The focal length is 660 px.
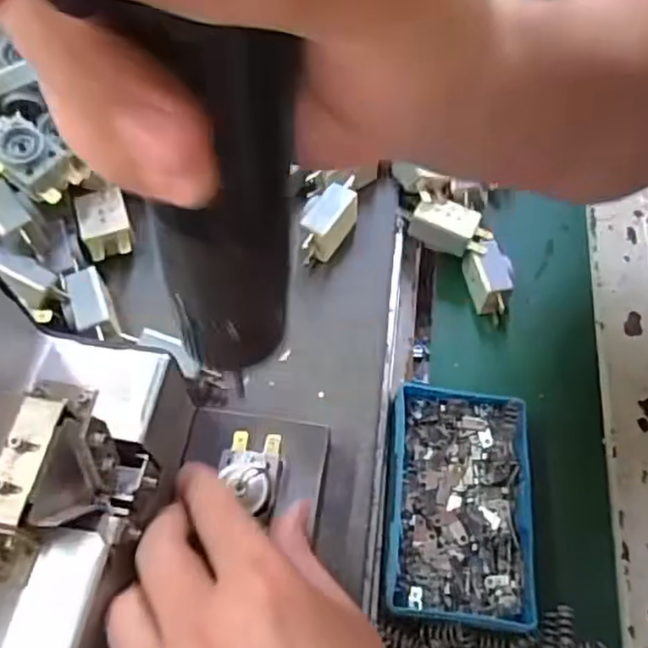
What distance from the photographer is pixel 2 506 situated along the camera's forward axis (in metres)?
0.224

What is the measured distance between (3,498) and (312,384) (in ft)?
0.551

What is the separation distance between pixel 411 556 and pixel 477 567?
0.033 m

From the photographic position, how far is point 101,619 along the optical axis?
243 millimetres

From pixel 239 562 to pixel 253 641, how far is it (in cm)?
2.5

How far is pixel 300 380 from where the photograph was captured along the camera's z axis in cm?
35.6

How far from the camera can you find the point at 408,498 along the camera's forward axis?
35.0 cm

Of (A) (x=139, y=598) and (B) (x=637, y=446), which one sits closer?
(A) (x=139, y=598)

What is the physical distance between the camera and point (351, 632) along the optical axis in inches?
8.96

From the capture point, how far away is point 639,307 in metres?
0.410

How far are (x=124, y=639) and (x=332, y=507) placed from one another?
0.392 feet

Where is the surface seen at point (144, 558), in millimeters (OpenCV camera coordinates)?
(-67, 87, 249)

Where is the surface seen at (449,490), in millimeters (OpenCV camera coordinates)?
(66, 88, 351)

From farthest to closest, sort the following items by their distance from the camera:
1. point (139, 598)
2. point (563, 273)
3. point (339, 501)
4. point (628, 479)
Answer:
point (563, 273) → point (628, 479) → point (339, 501) → point (139, 598)

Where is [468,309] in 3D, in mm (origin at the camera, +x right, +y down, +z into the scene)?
(90, -9, 412)

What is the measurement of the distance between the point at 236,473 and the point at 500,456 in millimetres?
146

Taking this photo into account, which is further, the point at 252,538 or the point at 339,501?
the point at 339,501

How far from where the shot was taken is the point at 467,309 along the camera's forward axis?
412 mm

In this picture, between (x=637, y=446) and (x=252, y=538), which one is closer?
(x=252, y=538)

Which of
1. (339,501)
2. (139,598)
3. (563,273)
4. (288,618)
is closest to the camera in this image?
(288,618)

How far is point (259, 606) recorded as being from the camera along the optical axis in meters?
0.216

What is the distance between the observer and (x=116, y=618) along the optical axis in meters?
0.240

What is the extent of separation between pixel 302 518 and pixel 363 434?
74 mm
